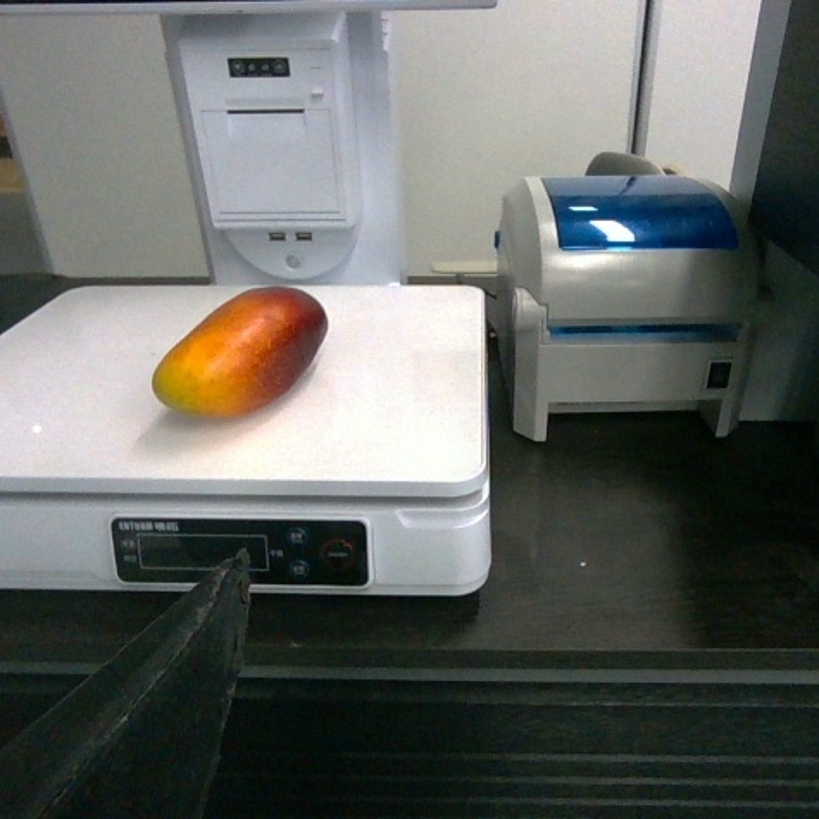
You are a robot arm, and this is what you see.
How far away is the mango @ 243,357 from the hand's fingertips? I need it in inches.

12.0 in

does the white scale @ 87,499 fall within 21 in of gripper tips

yes

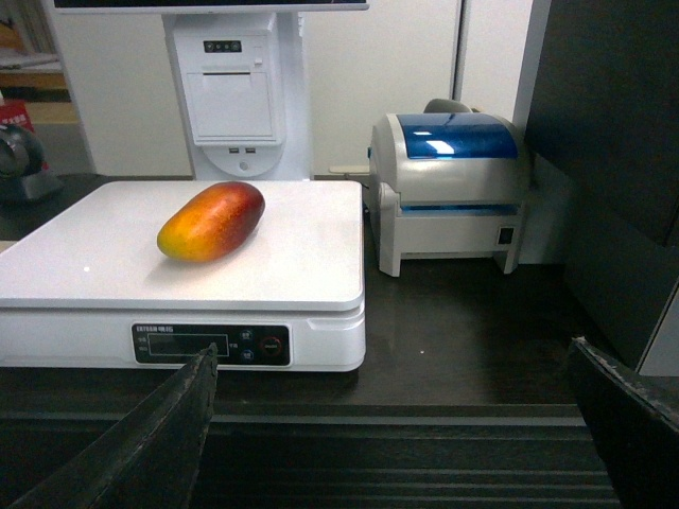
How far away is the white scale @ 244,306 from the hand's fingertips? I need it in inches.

10.3 in

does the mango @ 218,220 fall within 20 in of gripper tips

yes

